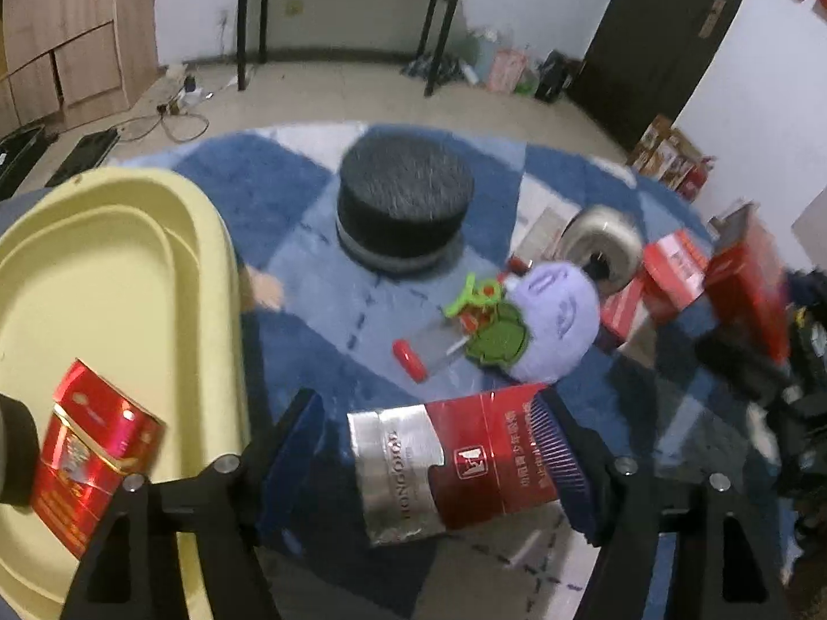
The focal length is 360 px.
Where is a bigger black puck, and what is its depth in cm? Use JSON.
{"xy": [403, 207], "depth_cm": 14.9}
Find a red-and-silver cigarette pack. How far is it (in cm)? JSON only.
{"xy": [457, 465], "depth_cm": 12.2}
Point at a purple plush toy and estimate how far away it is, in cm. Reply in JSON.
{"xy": [549, 322], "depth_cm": 15.5}
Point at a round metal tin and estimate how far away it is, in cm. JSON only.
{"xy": [601, 236], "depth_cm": 15.8}
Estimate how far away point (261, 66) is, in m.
1.257
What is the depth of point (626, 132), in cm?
146.8
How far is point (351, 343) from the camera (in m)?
0.164
